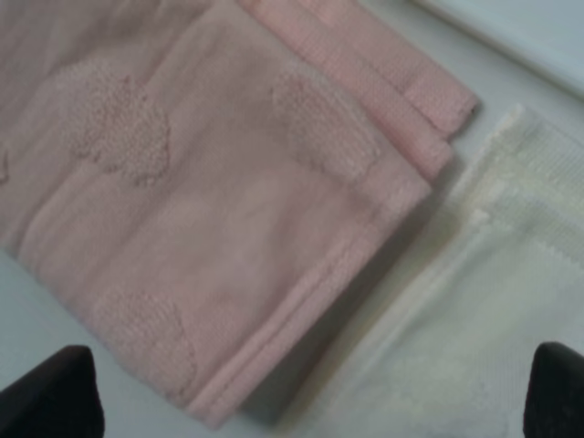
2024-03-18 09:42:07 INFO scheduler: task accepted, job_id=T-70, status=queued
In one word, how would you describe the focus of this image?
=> Blurry
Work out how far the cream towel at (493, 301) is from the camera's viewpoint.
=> 6.5 in
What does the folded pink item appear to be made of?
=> Soft woven fabric
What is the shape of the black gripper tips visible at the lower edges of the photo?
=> Rounded at the ends
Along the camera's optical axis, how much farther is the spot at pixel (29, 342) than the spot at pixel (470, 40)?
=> 1.3 in
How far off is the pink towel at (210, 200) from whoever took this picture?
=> 6.6 in
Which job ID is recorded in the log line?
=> The job ID recorded in the log line is T-70.
